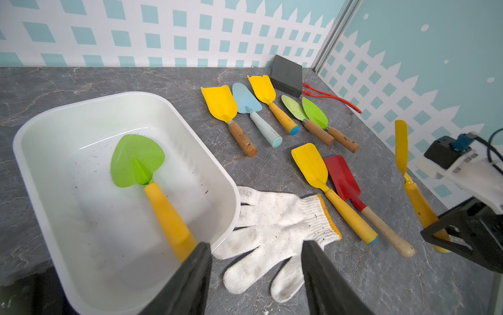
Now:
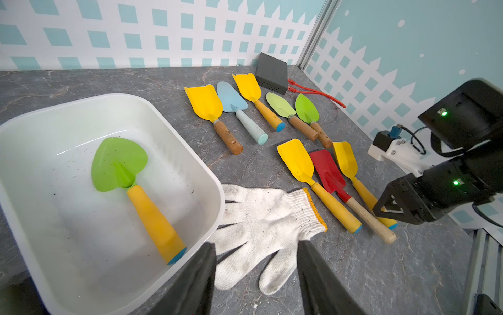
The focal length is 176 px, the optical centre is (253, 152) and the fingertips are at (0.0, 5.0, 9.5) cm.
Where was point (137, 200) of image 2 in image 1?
[154, 197]
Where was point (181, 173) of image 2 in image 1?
[196, 173]
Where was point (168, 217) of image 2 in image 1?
[183, 216]
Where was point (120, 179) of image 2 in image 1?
[138, 175]
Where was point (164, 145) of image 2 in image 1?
[180, 144]
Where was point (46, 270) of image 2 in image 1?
[68, 262]
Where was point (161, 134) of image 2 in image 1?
[178, 133]
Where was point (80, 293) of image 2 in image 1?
[97, 287]
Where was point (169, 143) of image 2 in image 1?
[186, 142]
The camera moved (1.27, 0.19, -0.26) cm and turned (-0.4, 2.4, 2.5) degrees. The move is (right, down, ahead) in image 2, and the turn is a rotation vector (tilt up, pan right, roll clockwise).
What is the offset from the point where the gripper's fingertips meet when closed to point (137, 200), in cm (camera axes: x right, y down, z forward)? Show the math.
Same point in image 1: (154, 197)
Lens distortion: small
With the camera's turn undone = (154, 197) rotated by (0.4, -2.4, -2.5) degrees = (146, 201)
Shift in x = 146 - 137 = 9 px, too small to triangulate
Depth by eye ≈ 22.1 cm
Right of the camera ≈ -14.6 cm
Down from the camera ≈ 5.6 cm
From the fingertips = (right, down, depth) - fingertips = (-14.6, 5.6, 22.1) - (0.0, 5.0, 9.5) = (-14.6, 0.6, 12.6) cm
Between the fingers? no
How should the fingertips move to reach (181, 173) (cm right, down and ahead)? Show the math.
Same point in image 1: (196, 173)
Lens distortion: small
With the camera's turn undone = (196, 173) rotated by (0.4, -2.4, -2.5) degrees = (189, 175)
Shift in x = 189 - 181 = 8 px, too small to triangulate
Depth by eye ≈ 27.6 cm
Right of the camera ≈ -11.3 cm
Down from the camera ≈ 3.0 cm
From the fingertips = (right, down, depth) - fingertips = (-11.3, 3.0, 27.6) - (0.0, 5.0, 9.5) = (-11.3, -2.0, 18.1) cm
Between the fingers? no
